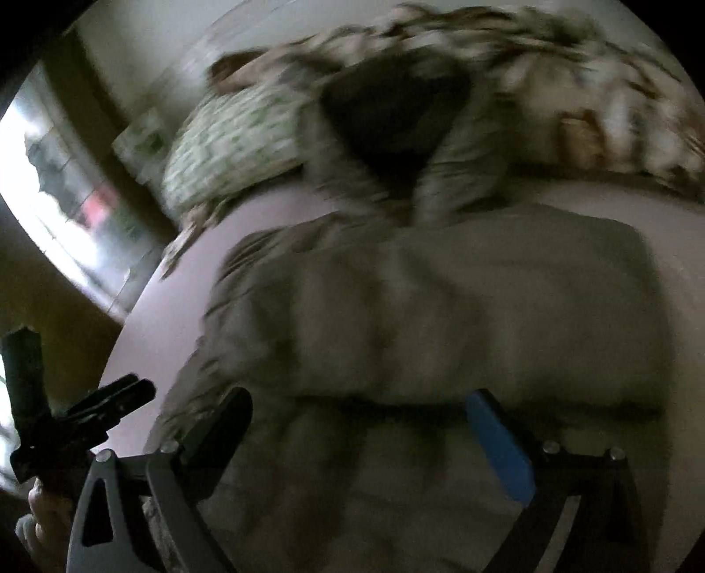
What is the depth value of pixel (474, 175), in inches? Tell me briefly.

The range from the camera to pixel (474, 175) is 10.5 in.

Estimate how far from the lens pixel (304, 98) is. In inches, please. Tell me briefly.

Seen from the camera, pixel (304, 98) lies at a depth of 13.4 in.

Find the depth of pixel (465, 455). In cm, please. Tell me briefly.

Seen from the camera, pixel (465, 455) lies at a depth of 15.1 cm.

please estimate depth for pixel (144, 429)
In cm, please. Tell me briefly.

The range from the camera to pixel (144, 429) is 27.8 cm.

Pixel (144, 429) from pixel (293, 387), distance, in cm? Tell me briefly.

distance from pixel (144, 429) to pixel (293, 387) is roughly 29.0 cm

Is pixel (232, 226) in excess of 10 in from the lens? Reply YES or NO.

YES

